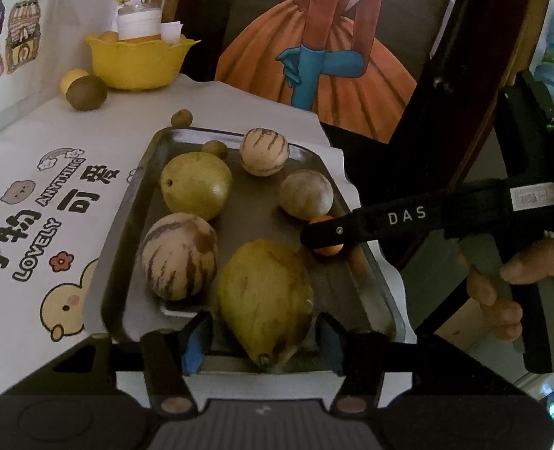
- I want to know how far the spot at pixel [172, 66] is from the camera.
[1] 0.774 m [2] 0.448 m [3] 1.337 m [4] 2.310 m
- [2]
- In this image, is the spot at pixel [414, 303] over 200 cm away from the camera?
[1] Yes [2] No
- [2]
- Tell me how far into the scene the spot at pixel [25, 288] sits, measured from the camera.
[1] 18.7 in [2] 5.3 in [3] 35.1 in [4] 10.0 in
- [2]
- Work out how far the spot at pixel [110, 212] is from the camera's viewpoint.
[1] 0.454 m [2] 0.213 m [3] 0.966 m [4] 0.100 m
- [2]
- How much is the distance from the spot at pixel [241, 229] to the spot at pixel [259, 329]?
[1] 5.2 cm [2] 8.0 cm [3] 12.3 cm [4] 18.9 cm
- [3]
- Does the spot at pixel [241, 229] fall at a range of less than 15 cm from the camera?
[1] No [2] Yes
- [1]
